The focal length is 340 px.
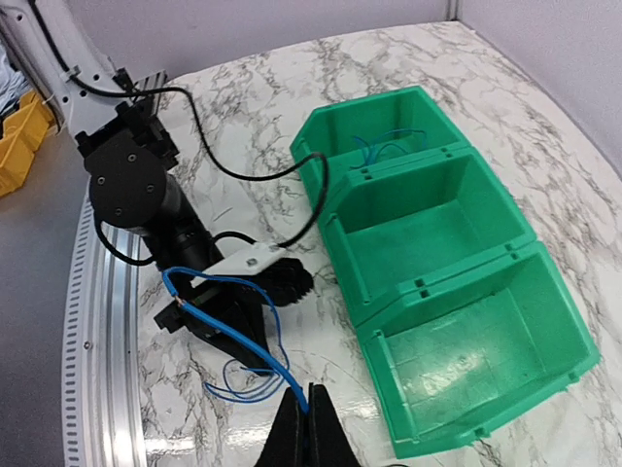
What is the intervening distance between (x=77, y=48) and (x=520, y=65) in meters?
0.728

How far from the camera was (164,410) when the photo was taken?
11.38 inches

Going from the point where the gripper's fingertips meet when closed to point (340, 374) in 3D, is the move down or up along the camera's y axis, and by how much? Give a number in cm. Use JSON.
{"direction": "down", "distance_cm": 8.1}

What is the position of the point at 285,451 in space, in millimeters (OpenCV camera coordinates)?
(-4, 47, 61)

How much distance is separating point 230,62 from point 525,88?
587mm

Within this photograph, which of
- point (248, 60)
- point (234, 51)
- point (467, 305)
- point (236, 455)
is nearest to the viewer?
point (236, 455)

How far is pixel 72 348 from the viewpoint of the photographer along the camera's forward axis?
0.341m

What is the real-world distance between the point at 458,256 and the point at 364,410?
184 mm

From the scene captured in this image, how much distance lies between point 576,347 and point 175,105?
69.0cm

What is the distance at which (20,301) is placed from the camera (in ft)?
1.292

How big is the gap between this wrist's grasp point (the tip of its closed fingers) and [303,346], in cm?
22.5

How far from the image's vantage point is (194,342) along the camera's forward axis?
0.326 meters

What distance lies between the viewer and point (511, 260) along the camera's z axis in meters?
0.239

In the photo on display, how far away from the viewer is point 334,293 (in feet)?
1.100

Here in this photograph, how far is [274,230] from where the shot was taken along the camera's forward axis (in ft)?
1.274

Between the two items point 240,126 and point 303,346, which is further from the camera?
point 240,126

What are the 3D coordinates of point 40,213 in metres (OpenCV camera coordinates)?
(-0.491, -0.032, 0.494)

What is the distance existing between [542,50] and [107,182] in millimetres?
701

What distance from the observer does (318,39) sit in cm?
64.2

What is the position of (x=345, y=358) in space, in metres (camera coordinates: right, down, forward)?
(0.040, 0.119, 0.298)

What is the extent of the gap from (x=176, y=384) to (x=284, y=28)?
0.722m

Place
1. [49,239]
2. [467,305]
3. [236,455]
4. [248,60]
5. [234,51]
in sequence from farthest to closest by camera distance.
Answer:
[234,51] → [248,60] → [49,239] → [467,305] → [236,455]

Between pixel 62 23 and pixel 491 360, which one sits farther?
pixel 491 360

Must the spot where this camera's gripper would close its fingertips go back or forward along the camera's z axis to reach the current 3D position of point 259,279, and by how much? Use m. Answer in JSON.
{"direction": "forward", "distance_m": 0.130}

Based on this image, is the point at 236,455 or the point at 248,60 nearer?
the point at 236,455

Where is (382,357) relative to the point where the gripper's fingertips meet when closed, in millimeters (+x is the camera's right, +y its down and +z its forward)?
(63, 50, 159)

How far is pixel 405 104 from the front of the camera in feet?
1.280
